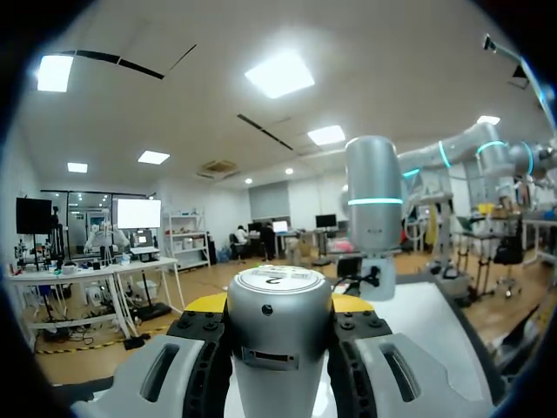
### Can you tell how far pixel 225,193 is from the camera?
I'd say 596 cm.

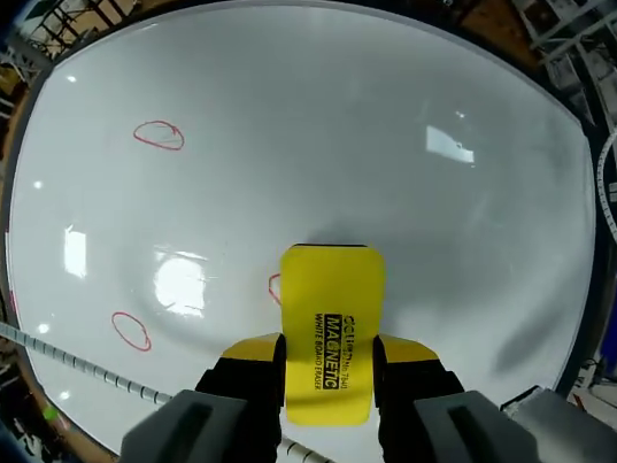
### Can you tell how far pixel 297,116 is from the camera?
I'd say 15 cm.

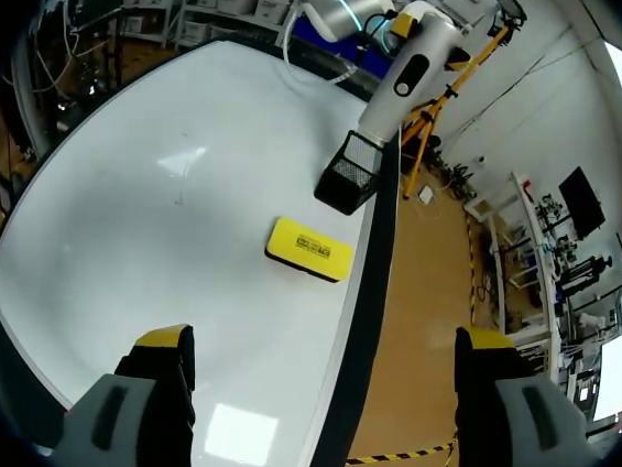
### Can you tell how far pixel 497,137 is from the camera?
I'd say 181 cm.

